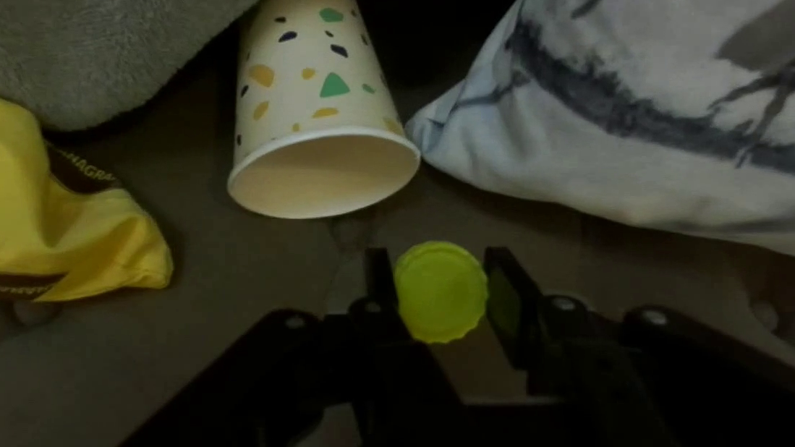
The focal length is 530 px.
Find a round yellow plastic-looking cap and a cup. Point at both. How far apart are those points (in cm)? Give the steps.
Round yellow plastic-looking cap: pixel (442, 284), depth: about 16.6 cm
Cup: pixel (326, 156), depth: about 27.8 cm
Gap across the image: about 6.6 cm
Depth gap = 27.8 - 16.6 = 11.2 cm
Distance = sqrt(gap across the image^2 + depth gap^2) = sqrt(6.6^2 + 11.2^2) = 13.0 cm
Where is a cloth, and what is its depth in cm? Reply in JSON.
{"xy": [20, 232], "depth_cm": 20.4}
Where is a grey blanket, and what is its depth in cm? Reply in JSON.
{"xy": [66, 31], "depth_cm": 20.1}
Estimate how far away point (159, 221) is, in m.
0.28
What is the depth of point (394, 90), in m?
0.33
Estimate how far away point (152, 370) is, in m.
0.25
